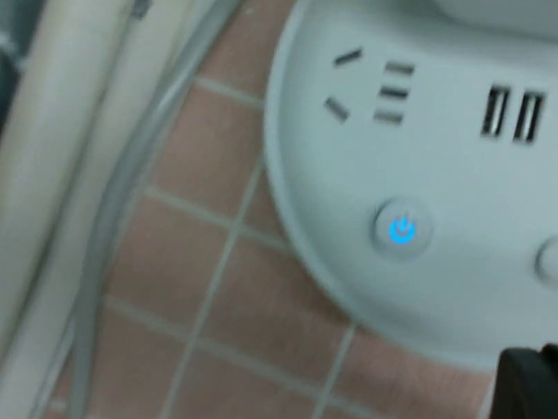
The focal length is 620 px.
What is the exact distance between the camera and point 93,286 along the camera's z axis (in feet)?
0.686

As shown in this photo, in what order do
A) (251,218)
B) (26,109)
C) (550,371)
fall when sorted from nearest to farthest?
1. (550,371)
2. (26,109)
3. (251,218)

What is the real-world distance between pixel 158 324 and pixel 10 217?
0.057m

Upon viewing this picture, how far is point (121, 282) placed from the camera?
21.2 centimetres

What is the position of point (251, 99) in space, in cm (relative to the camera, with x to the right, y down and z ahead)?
(-0.9, -3.6, 20.5)

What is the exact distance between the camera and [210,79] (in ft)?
0.680

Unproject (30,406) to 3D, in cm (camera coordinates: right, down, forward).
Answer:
(-8.3, 6.6, 21.2)

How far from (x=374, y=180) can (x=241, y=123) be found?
5.7 centimetres

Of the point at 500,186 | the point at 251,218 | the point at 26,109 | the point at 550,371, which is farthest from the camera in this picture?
the point at 251,218

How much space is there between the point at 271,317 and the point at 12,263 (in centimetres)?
8.1

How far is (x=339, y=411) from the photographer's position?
199 mm

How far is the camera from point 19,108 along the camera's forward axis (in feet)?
0.599

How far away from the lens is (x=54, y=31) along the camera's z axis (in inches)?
7.17

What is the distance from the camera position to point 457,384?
0.631ft

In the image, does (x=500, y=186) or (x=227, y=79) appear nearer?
(x=500, y=186)

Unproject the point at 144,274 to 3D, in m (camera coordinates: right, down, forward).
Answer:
(-0.045, 0.022, 0.210)

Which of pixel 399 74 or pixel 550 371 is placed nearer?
pixel 550 371

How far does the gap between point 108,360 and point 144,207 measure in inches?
2.09

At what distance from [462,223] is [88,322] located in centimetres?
12.5

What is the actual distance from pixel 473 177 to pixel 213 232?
86 millimetres

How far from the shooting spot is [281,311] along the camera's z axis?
0.202 metres

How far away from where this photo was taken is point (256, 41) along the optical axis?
20.4 cm

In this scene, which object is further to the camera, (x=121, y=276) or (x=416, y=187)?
(x=121, y=276)
